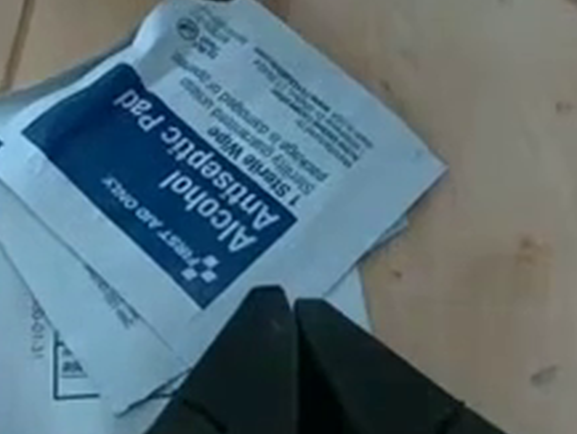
Q: what is distance of point (448, 49) to the camera
Use cm.
A: 14.8 cm
Q: farther from camera: point (33, 368) or point (434, 211)?
A: point (434, 211)
Q: depth of point (344, 1)
Use cm.
A: 15.2 cm
Q: how far is it point (344, 1) to point (78, 57)
Use cm.
A: 4.8 cm
Q: Give an estimate of the distance between point (280, 174) and point (33, 368). Use cm.
A: 4.4 cm
